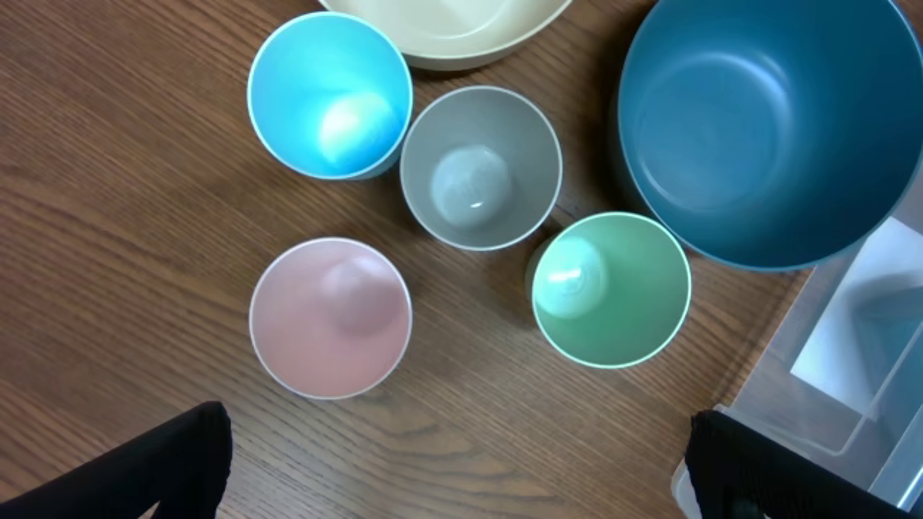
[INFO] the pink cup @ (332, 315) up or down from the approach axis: down
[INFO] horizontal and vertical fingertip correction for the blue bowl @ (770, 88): right by 202 millimeters / up by 40 millimeters
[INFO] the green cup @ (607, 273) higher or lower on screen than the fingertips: higher
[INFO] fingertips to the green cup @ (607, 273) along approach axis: 200 millimeters
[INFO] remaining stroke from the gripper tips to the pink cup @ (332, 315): 179 millimeters
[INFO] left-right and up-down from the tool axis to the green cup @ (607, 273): right by 94 millimeters / down by 69 millimeters
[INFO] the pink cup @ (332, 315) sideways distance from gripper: left by 83 millimeters
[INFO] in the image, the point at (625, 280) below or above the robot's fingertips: above
